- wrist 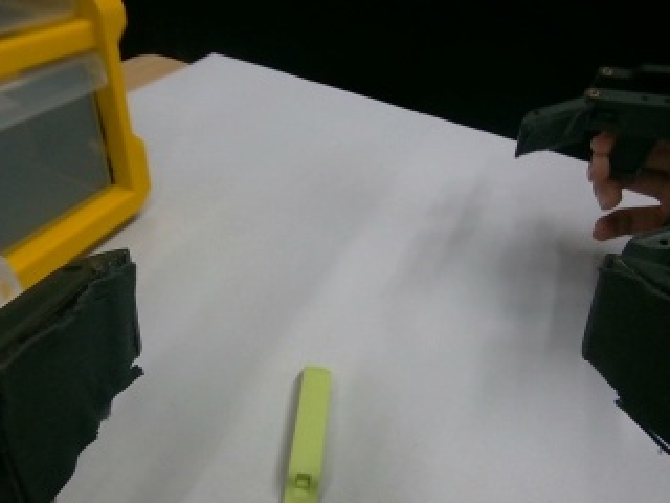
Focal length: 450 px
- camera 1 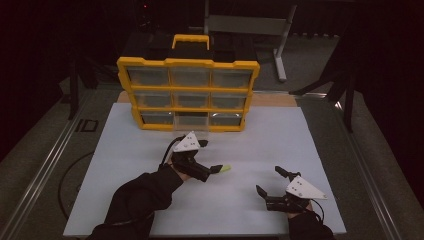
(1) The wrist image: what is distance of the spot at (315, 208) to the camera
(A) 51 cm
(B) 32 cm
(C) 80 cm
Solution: (B)
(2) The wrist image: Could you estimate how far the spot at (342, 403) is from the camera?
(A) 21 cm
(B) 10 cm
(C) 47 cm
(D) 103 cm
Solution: (A)
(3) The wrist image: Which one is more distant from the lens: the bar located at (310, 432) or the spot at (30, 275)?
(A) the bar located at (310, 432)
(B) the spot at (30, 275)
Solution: (B)
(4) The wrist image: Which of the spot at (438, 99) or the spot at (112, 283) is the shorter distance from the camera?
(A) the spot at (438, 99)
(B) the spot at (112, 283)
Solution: (B)
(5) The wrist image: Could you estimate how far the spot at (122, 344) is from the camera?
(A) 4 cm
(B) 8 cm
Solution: (B)
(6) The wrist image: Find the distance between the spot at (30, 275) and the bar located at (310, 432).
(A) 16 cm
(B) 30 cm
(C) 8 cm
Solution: (A)
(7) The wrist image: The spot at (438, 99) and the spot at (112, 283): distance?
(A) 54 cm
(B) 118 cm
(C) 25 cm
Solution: (A)
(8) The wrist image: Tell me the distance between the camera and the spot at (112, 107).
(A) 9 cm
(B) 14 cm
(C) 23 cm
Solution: (C)
